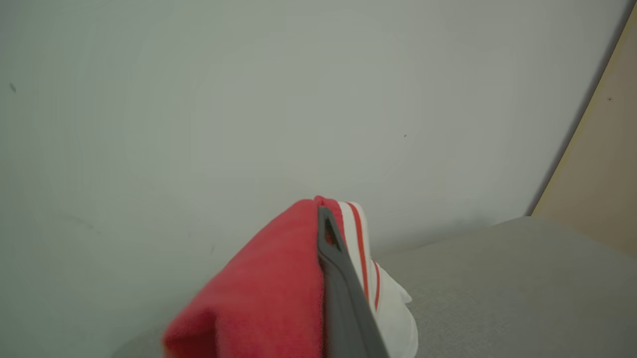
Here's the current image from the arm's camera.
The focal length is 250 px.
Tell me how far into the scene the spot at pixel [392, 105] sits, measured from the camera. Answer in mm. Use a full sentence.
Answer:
In camera coordinates, the spot at pixel [392, 105] has a depth of 391mm.
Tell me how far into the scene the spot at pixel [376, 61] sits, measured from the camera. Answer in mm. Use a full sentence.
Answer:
By my estimate, the spot at pixel [376, 61] is 348mm from the camera.
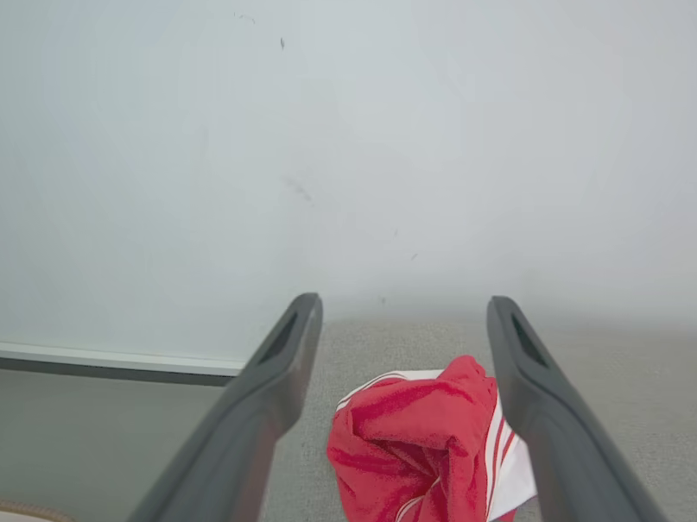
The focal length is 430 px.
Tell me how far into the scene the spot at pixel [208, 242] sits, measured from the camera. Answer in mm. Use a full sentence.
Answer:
In camera coordinates, the spot at pixel [208, 242] has a depth of 592mm.
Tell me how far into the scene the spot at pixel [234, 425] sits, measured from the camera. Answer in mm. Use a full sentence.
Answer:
By my estimate, the spot at pixel [234, 425] is 73mm from the camera.
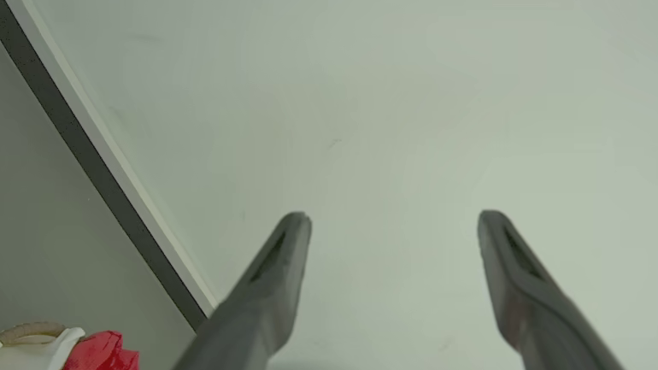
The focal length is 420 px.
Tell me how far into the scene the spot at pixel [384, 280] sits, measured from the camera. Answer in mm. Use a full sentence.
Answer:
In camera coordinates, the spot at pixel [384, 280] has a depth of 694mm.
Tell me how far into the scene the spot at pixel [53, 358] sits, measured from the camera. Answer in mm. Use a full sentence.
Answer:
By my estimate, the spot at pixel [53, 358] is 378mm from the camera.
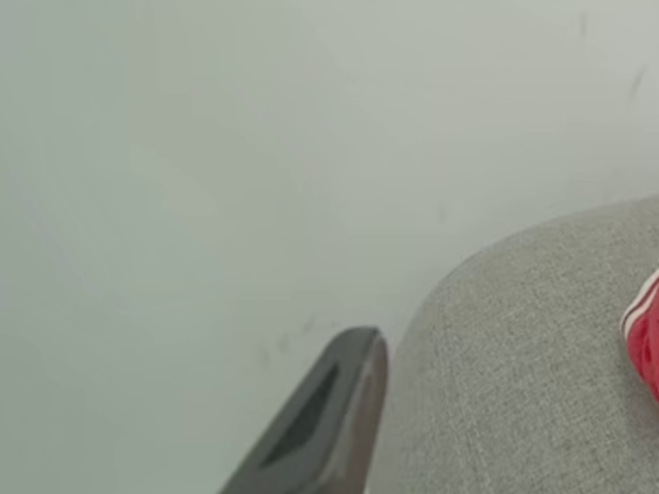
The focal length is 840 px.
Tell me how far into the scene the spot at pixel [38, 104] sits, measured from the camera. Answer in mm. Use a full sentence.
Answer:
In camera coordinates, the spot at pixel [38, 104] has a depth of 470mm.
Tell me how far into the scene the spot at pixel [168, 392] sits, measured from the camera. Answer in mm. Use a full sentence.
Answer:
By my estimate, the spot at pixel [168, 392] is 556mm from the camera.
